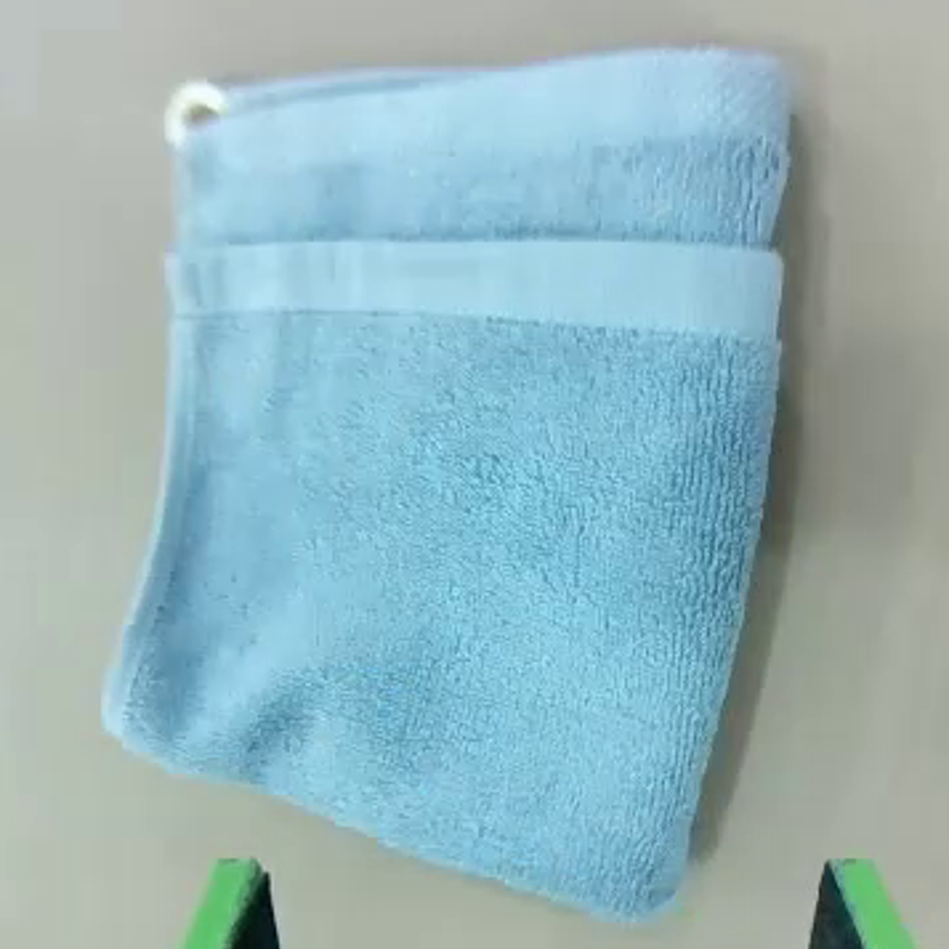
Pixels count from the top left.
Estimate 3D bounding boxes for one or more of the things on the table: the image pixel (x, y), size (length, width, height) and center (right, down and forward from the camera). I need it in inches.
light blue towel: [474, 373], [8.1, 7.1, 0.9], [-0.7, -0.1, 9.7] in

